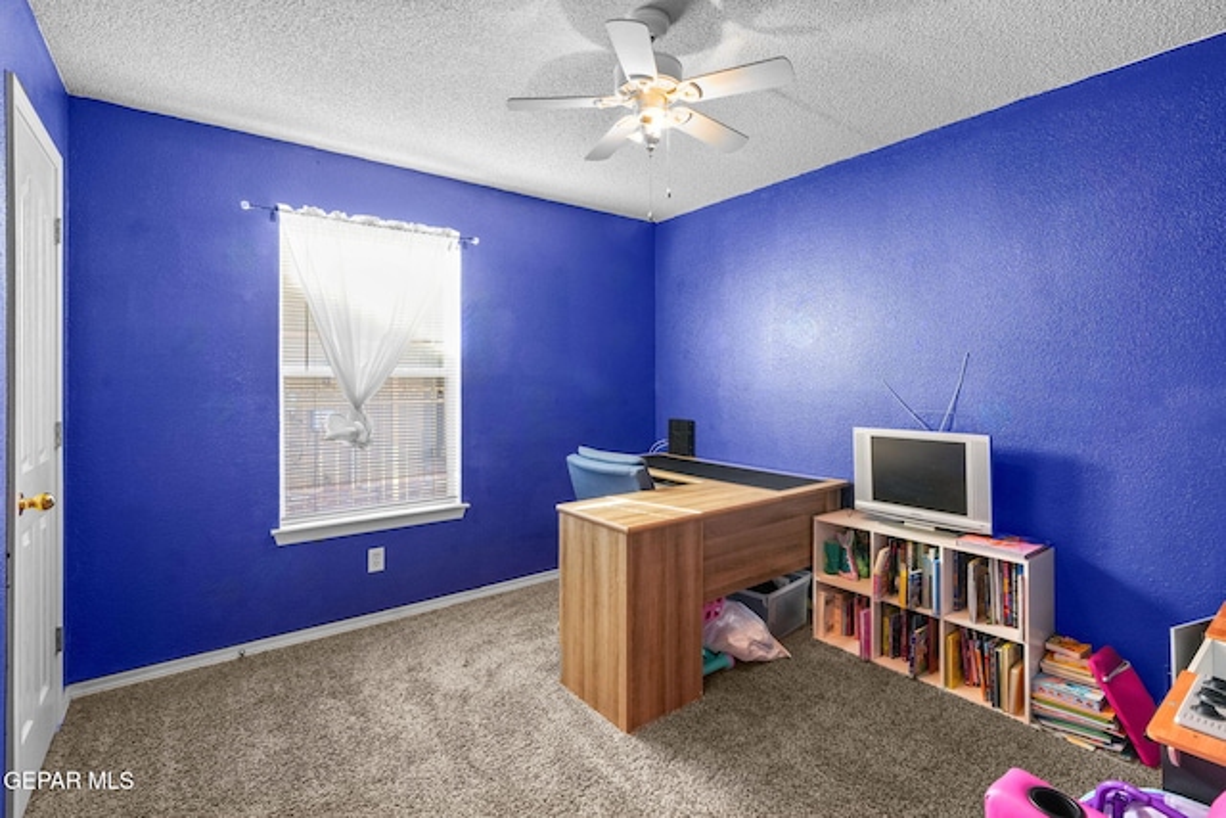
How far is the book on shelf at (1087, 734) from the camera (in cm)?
217.0
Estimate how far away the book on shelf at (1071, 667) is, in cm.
229.8
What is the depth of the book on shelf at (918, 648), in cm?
263.3
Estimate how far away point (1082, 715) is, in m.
2.188
